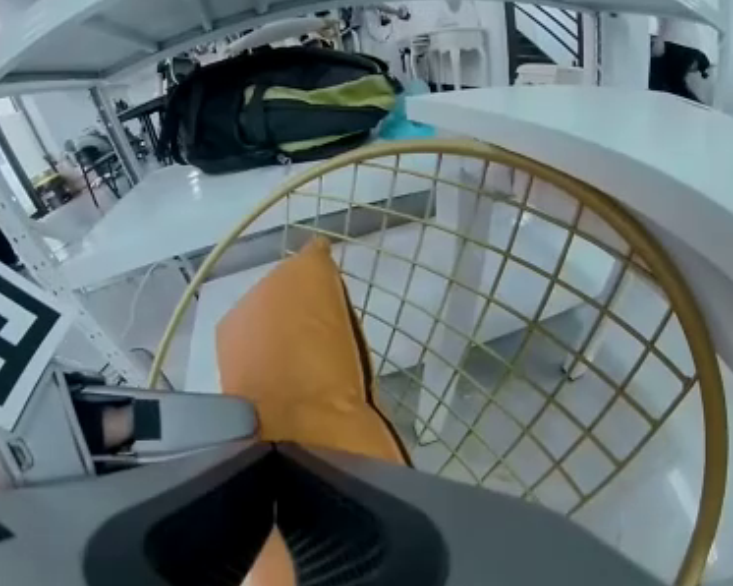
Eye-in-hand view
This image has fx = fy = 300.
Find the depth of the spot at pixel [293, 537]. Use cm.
That's 8.7 cm.
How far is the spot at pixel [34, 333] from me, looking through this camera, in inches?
Its depth is about 2.6 in.
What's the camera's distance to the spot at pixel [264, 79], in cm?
It's roughly 43.3 cm from the lens.
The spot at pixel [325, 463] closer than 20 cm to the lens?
Yes
